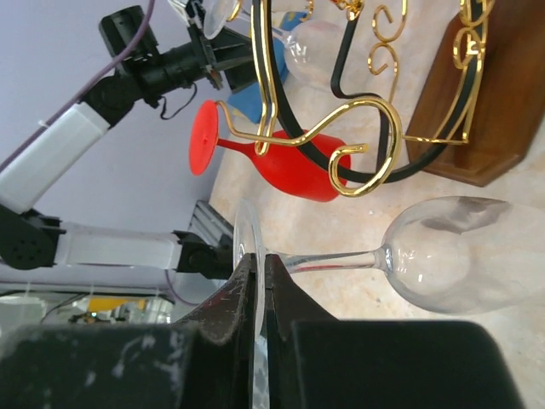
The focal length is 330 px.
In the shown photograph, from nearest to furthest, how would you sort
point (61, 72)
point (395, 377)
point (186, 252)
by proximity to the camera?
point (395, 377) < point (186, 252) < point (61, 72)

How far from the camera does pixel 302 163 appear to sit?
1.168 feet

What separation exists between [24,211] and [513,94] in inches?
24.53

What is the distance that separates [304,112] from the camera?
0.622 m

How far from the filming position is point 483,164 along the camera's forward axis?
1.109 feet

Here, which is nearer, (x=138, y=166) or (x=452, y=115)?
(x=452, y=115)

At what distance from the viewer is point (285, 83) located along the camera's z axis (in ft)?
2.263

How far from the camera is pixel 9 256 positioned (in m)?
0.458

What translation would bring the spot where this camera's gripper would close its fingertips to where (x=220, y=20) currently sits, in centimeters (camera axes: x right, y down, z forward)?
(-4.5, -19.2, 15.6)

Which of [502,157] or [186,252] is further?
[186,252]

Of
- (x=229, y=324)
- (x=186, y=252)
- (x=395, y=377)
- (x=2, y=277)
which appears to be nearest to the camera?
(x=395, y=377)

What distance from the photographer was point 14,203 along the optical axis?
45.9cm

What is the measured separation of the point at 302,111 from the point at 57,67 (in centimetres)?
52.3

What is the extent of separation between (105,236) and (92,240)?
20 millimetres

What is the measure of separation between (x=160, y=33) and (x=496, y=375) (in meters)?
0.889

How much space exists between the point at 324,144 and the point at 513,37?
216mm

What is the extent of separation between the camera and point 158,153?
857mm

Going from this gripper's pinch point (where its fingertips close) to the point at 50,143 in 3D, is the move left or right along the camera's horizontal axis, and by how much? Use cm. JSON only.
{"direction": "left", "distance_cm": 30.7}

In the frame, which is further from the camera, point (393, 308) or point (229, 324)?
point (393, 308)

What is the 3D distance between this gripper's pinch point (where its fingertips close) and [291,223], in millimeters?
451

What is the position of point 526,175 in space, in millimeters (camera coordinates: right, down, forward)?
(247, -31, 320)

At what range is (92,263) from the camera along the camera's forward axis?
0.531 metres

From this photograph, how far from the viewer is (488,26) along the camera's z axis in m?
0.358

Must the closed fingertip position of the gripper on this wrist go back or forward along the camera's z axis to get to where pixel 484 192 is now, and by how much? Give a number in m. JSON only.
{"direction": "forward", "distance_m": 0.198}

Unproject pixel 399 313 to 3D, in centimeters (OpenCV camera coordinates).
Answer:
(15.4, 12.9, 40.2)

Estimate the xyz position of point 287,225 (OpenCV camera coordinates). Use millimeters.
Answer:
(27, 32, 607)

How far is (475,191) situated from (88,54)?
2.543 ft
